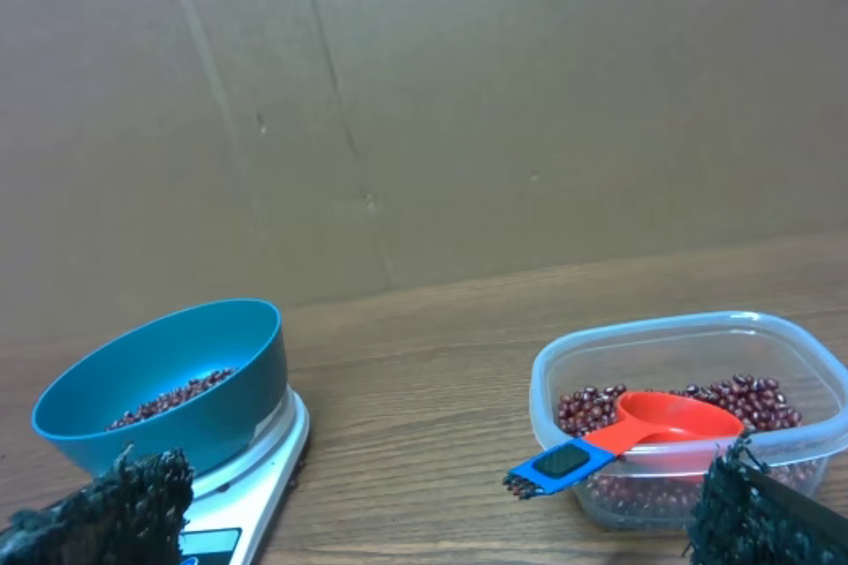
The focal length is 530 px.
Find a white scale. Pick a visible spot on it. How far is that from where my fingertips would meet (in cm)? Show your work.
Where the fingertips would meet: pixel (447, 482), depth: about 9.5 cm
White scale: pixel (238, 492), depth: about 34.8 cm
Ahead = object depth - fingertip depth = 34.8 - 9.5 = 25.3 cm
Right of the fingertips: about -13.9 cm
Down from the fingertips: about 10.1 cm
Total distance = sqrt(ahead^2 + right^2 + down^2) = sqrt(25.3^2 + (-13.9)^2 + 10.1^2) = 30.6 cm
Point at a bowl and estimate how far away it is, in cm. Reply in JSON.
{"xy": [220, 334], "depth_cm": 44.5}
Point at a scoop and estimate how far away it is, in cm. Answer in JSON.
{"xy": [659, 418], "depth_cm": 28.1}
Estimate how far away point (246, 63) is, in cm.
56.6
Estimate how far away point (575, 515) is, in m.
0.305
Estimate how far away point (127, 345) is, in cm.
42.2
